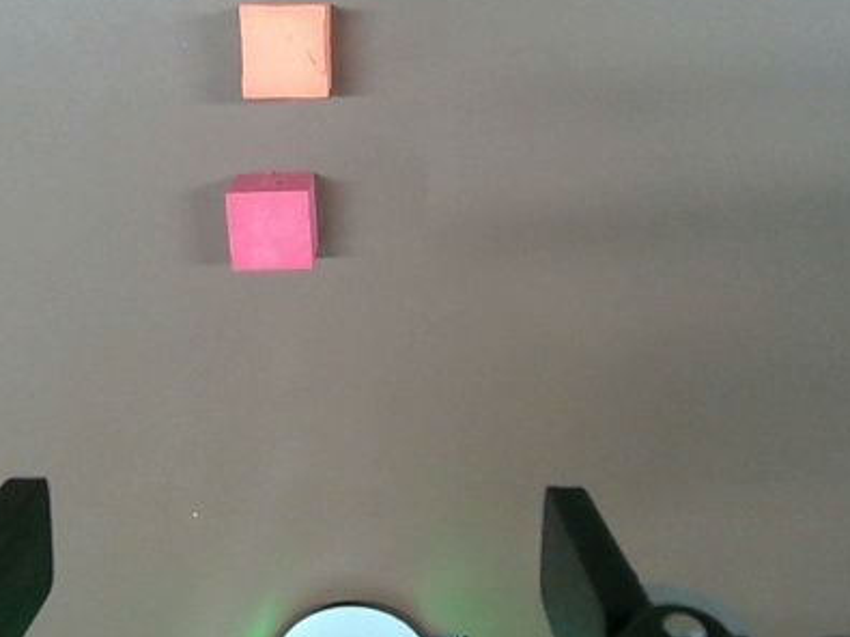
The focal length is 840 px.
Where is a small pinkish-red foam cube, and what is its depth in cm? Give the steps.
Pixel: (270, 207)
Edges: (229, 221), (315, 221)
Size in the image = 315 - 229 = 86 px
Physical size ≈ 6.2 cm
Distance from the camera = focal length * physical size / size in the image = 840 * 6.2 / 86 = 60.6 cm
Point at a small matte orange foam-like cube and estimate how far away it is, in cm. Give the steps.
Pixel: (285, 37)
Edges: (285, 5), (285, 97)
Size in the image = 97 - 5 = 92 px
Physical size ≈ 6.2 cm
Distance from the camera = focal length * physical size / size in the image = 840 * 6.2 / 92 = 56.6 cm
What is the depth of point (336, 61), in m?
0.628
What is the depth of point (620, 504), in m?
0.720
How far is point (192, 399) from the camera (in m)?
0.701
